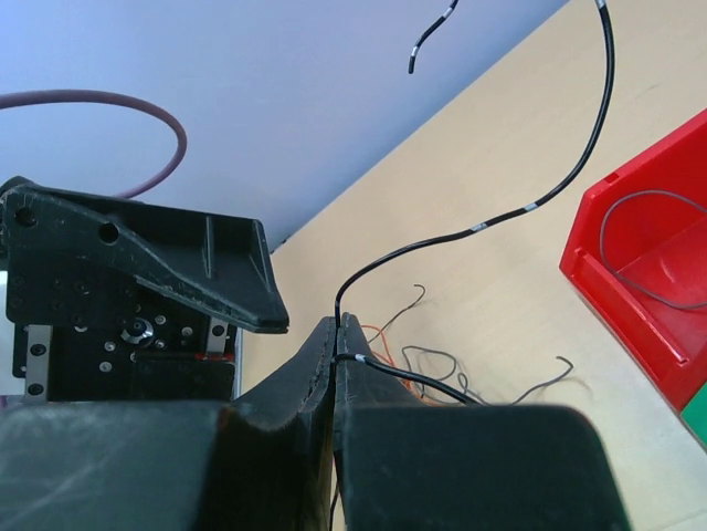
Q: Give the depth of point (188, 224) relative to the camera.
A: 19.1 cm
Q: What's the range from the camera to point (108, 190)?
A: 67.0 cm
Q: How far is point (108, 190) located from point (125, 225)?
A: 57.8 cm
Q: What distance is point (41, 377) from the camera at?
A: 20.1 cm
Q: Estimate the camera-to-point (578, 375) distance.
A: 29.3 cm
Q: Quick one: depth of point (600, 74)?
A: 42.5 cm
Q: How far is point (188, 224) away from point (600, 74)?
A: 42.8 cm
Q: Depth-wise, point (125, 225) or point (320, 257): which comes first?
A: point (125, 225)
